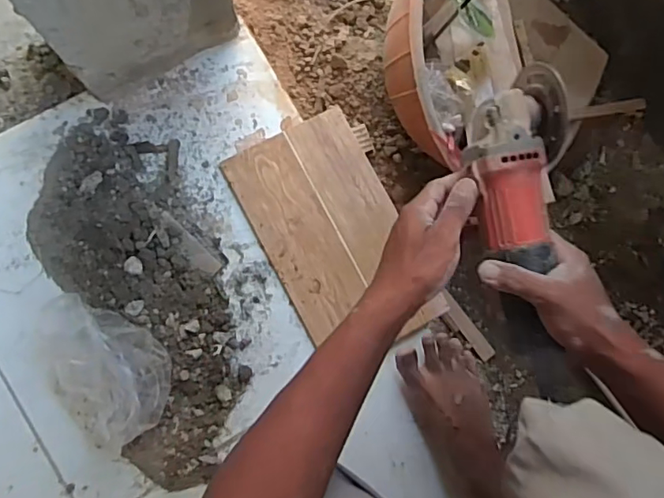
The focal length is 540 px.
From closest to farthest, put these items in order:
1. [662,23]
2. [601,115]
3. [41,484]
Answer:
1. [41,484]
2. [662,23]
3. [601,115]

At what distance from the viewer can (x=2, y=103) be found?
74.6 cm

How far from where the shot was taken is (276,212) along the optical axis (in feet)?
2.41

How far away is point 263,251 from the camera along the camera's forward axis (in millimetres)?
731

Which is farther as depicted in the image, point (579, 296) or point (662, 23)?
point (662, 23)

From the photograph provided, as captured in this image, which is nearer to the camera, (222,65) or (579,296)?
(579,296)

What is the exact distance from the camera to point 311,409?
415 mm

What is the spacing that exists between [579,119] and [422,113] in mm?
346

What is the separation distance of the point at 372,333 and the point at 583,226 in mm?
687

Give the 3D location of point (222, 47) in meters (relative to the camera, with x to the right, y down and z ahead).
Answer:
(-0.153, -0.283, 0.764)

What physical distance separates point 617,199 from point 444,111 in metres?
0.39

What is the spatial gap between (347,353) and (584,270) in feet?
0.75

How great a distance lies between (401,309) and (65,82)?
592 millimetres

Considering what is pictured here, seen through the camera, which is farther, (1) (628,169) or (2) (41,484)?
(1) (628,169)

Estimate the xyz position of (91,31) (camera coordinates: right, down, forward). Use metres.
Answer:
(-0.262, -0.238, 0.596)

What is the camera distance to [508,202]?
48.6cm

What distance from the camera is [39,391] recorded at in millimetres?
692

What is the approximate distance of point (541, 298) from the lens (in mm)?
454

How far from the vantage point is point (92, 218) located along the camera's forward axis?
2.300 feet

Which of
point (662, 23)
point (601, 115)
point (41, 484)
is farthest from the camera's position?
point (601, 115)

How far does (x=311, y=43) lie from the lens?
923 mm

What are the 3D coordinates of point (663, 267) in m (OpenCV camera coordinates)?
(0.597, 0.034, 0.964)

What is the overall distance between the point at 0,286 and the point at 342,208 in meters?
0.45
